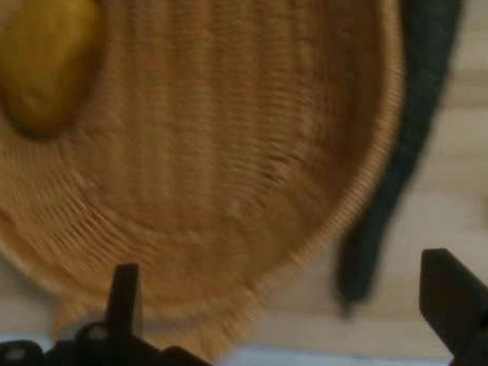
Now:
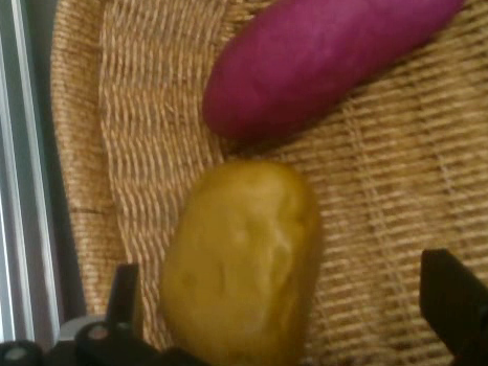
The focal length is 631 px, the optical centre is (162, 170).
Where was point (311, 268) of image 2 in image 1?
[90, 59]
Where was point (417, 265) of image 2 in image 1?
[153, 80]
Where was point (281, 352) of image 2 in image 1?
[58, 97]
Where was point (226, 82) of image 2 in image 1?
out of view
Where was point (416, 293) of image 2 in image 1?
[148, 96]
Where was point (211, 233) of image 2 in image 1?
[35, 21]
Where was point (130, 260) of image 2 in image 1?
out of view
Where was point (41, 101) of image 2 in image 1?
out of view
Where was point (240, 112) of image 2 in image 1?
out of view
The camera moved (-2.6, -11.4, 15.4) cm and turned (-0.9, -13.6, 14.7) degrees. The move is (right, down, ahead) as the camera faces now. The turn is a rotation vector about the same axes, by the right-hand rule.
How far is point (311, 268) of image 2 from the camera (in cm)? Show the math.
Match in image 1: (90, 59)
Lens distortion: small
With the camera's turn undone = (90, 59) rotated by (0.9, 13.6, -14.7) degrees = (212, 52)
Shift in y = 52 - 268 = -216 px
Pixels from centre = 52 - 170 = -118 px
Depth = (focal length * move down - pixels from centre * move ahead) / shift = (631 * (-11.4) - (-118) * 15.4) / (-216) = (-7193.4 - (-1817.2)) / (-216) = -5376.2 / (-216) = 24.9 cm
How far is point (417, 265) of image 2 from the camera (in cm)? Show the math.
Match in image 1: (153, 80)
Lens distortion: small
With the camera's turn undone = (153, 80) rotated by (0.9, 13.6, -14.7) degrees = (279, 54)
Shift in y = 54 - 265 = -211 px
Pixels from centre = 54 - 170 = -116 px
Depth = (focal length * move down - pixels from centre * move ahead) / shift = (631 * (-11.4) - (-116) * 15.4) / (-211) = (-7193.4 - (-1786.4)) / (-211) = -5407 / (-211) = 25.6 cm
